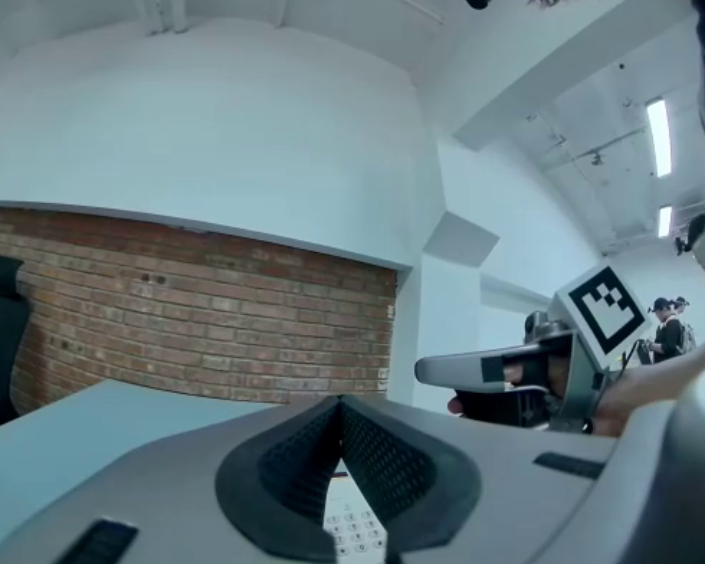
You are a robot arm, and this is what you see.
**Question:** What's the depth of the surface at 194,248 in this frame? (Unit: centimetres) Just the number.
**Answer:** 75.9

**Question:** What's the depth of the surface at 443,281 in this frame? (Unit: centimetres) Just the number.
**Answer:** 99.5

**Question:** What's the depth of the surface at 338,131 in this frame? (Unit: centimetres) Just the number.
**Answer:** 97.5

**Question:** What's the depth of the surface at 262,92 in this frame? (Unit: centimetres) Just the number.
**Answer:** 84.2

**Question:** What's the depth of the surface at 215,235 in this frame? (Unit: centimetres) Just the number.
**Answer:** 80.0

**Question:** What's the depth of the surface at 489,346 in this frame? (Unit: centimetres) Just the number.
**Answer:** 132.1

